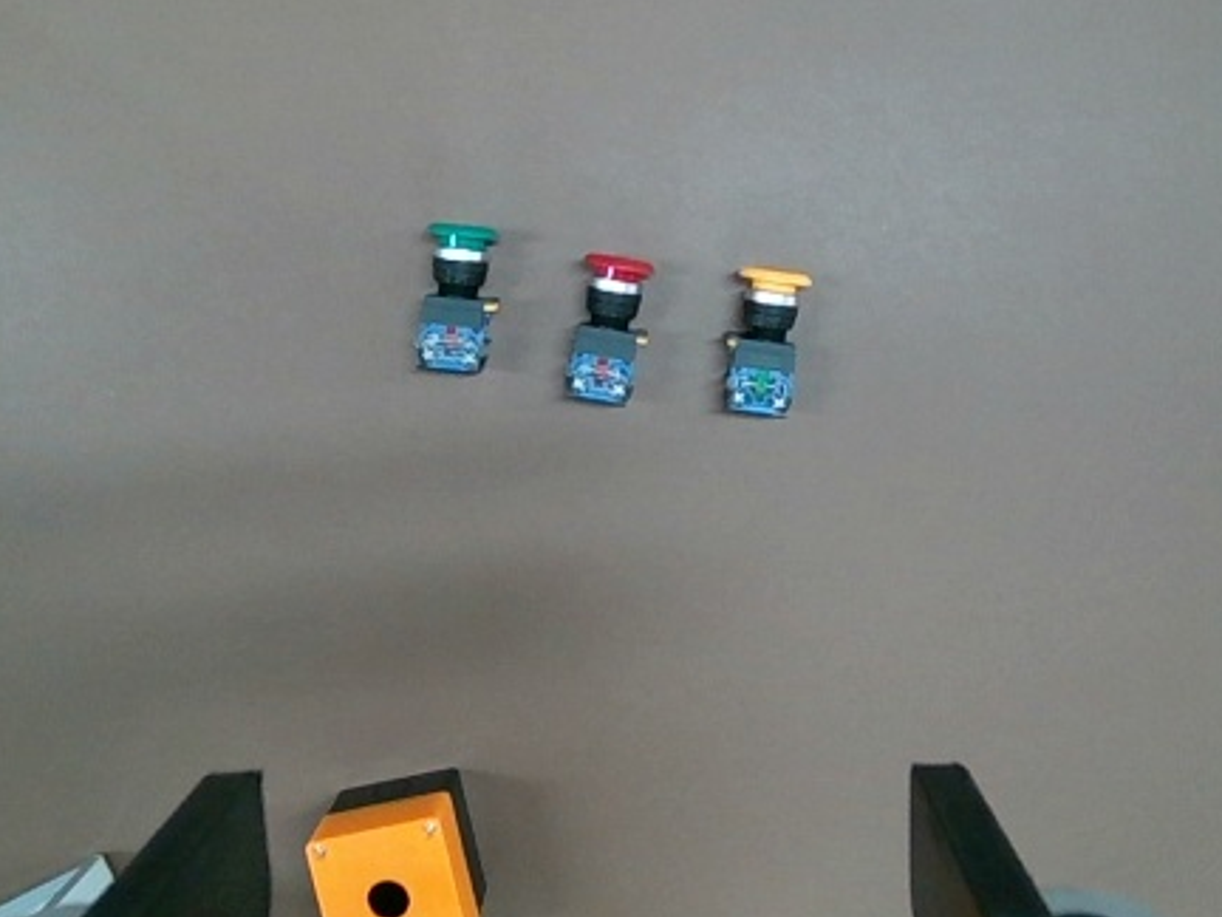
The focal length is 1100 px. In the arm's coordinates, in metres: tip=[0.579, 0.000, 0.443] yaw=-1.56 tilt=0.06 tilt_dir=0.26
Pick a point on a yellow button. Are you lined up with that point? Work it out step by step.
Yellow button: at (767, 343)
Spot straight below the gripper: (645, 446)
Error right in the picture ≈ 0.067 m
Error up in the picture ≈ 0.057 m
Picture right, in the arm's axes = (cos(yaw), sin(yaw)) = (cos(-1.56), sin(-1.56)) = (0.011, -1.000)
Picture up, in the arm's axes = (-sin(yaw), cos(yaw)) = (1.000, 0.011)
Move = error right × picture right + error up × picture up = 0.067 × (0.011, -1.000) + 0.057 × (1.000, 0.011) = (0.058, -0.066) m
New position = tip + move = (0.579, 0.000) + (0.058, -0.066) = (0.637, -0.066) m
Length of the move = √(0.058² + (-0.066)²) = 0.088 m
Lined up (within 0.02 m)? 0.088 ≥ 0.02, so no
